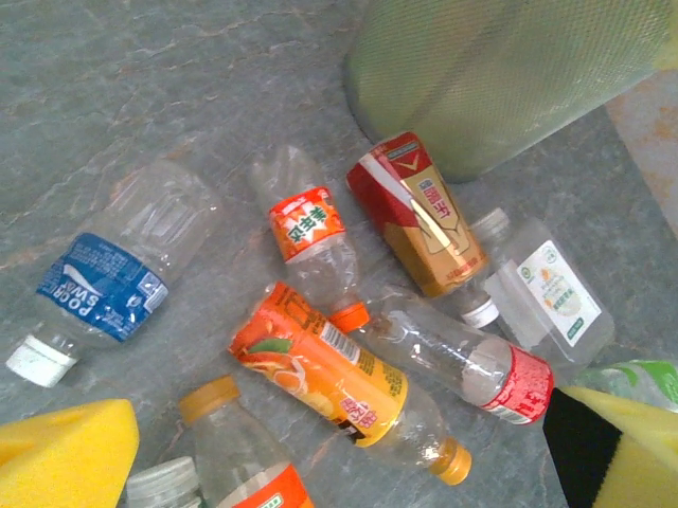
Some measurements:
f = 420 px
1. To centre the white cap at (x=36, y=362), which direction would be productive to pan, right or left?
left
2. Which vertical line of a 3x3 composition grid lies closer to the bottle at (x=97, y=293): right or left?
left
